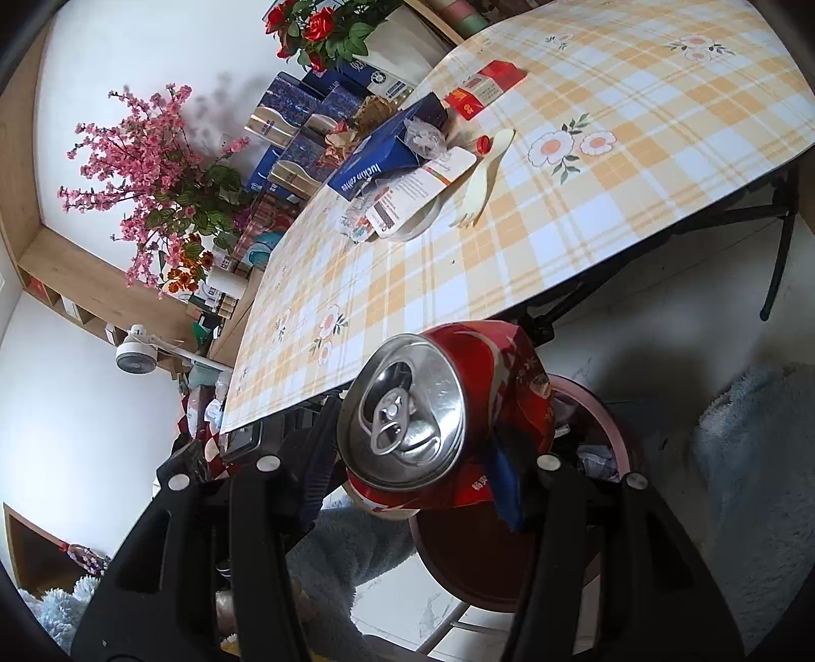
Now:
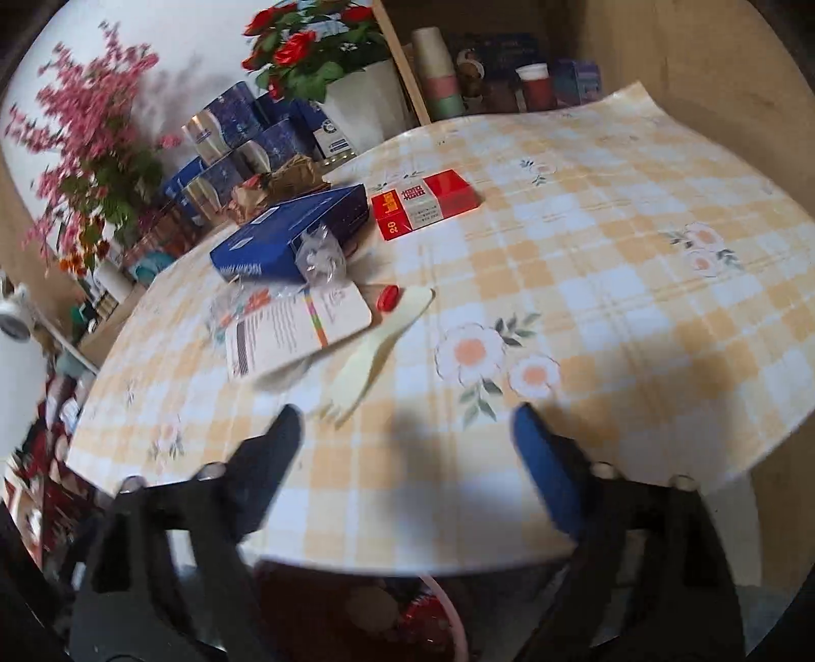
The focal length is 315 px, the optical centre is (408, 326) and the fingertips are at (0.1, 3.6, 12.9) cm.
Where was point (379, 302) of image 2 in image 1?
[478, 147]
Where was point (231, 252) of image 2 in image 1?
[347, 172]
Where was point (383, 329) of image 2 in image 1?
[487, 159]
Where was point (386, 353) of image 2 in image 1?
[495, 171]
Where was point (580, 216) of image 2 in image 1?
[599, 55]
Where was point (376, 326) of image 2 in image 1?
[481, 161]
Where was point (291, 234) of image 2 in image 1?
[395, 132]
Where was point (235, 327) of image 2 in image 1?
[373, 208]
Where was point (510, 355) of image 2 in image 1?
[577, 138]
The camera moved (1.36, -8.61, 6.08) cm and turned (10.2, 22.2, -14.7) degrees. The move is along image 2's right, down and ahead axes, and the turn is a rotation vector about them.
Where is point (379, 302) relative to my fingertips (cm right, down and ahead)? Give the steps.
In image 1: (478, 147)
Lens distortion: too large to triangulate
Depth: about 21.2 cm
Right of the camera = (x - centre x) * depth / focal length = (379 - 408) * 21.2 / 315 = -2.0 cm
Down from the camera = (y - centre y) * depth / focal length = (302 - 326) * 21.2 / 315 = -1.6 cm
Offset = (right, down, depth) - fingertips = (-2.0, -1.6, 21.2) - (0.1, 3.6, 12.9) = (-2.1, -5.2, 8.3) cm
If I closed now, would that point be between the fingertips? no
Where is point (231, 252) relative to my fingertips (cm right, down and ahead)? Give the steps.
In image 1: (347, 172)
Lens distortion: too large to triangulate
Depth: about 27.5 cm
Right of the camera: about -17.8 cm
Down from the camera: about -7.4 cm
Offset = (right, down, depth) - fingertips = (-17.8, -7.4, 27.5) - (0.1, 3.6, 12.9) = (-17.9, -11.0, 14.6) cm
If I closed now, would that point be between the fingertips? no
